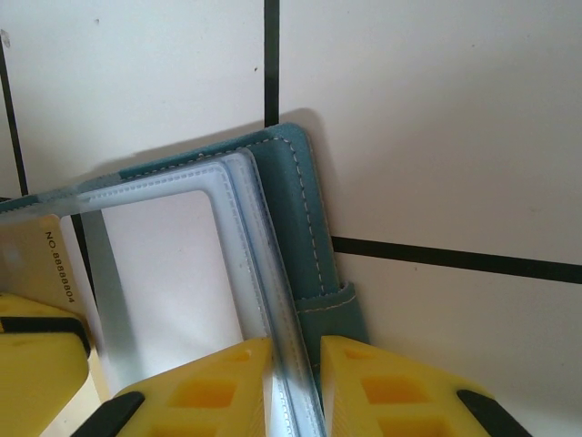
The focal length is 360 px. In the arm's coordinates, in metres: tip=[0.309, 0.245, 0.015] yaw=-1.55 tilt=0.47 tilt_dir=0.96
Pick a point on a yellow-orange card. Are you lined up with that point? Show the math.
Yellow-orange card: pixel (36, 264)
Spot straight below the gripper: (298, 355)
Gap right in the picture ≈ -0.092 m
Gap up in the picture ≈ 0.017 m
Picture right, in the arm's axes = (cos(yaw), sin(yaw)) = (cos(-1.55), sin(-1.55)) = (0.021, -1.000)
Picture up, in the arm's axes = (-sin(yaw), cos(yaw)) = (1.000, 0.021)
Move = gap right * picture right + gap up * picture up = -0.092 * (0.021, -1.000) + 0.017 * (1.000, 0.021) = (0.015, 0.092) m
Target = tip + move = (0.309, 0.245) + (0.015, 0.092) = (0.324, 0.337) m
Length of the move = sqrt(0.015^2 + 0.092^2) = 0.093 m
Lined up (within 0.02 m)? 0.093 >= 0.02, so no
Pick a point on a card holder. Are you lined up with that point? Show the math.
Card holder: pixel (300, 209)
Spot straight below the gripper: (298, 355)
Gap right in the picture ≈ 0.001 m
Gap up in the picture ≈ 0.038 m
Picture right, in the arm's axes = (cos(yaw), sin(yaw)) = (cos(-1.55), sin(-1.55)) = (0.021, -1.000)
Picture up, in the arm's axes = (-sin(yaw), cos(yaw)) = (1.000, 0.021)
Move = gap right * picture right + gap up * picture up = 0.001 * (0.021, -1.000) + 0.038 * (1.000, 0.021) = (0.038, 0.000) m
Target = tip + move = (0.309, 0.245) + (0.038, 0.000) = (0.347, 0.245) m
Length of the move = sqrt(0.038^2 + 0.000^2) = 0.038 m
Lined up (within 0.02 m)? 0.038 >= 0.02, so no
